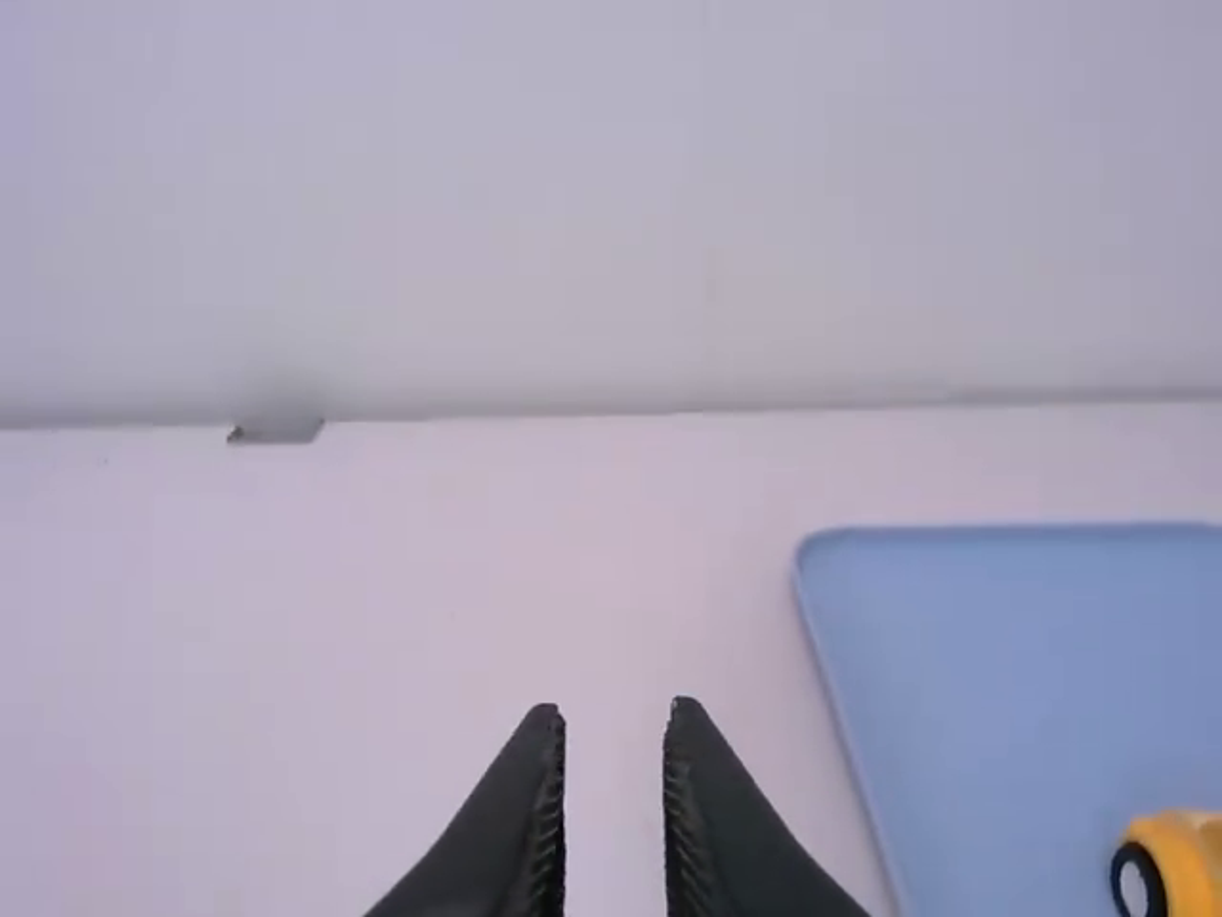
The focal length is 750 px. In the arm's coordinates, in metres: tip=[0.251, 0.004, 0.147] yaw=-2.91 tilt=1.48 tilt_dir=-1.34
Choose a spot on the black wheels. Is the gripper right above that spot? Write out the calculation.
Black wheels: pixel (1135, 883)
Spot straight below the gripper: below the picture
Offset right in the picture ≈ 0.175 m
Offset up in the picture ≈ 0.082 m
Picture right, in the arm's axes = (cos(yaw), sin(yaw)) = (cos(-2.91), sin(-2.91)) = (-0.973, -0.230)
Picture up, in the arm's axes = (-sin(yaw), cos(yaw)) = (0.230, -0.973)
Move = offset right × picture right + offset up × picture up = 0.175 × (-0.973, -0.230) + 0.082 × (0.230, -0.973) = (-0.151, -0.120) m
New position = tip + move = (0.251, 0.004) + (-0.151, -0.120) = (0.100, -0.116) m
Distance to move = √((-0.151)² + (-0.120)²) = 0.193 m
Lined up (within 0.02 m)? 0.193 ≥ 0.02, so no
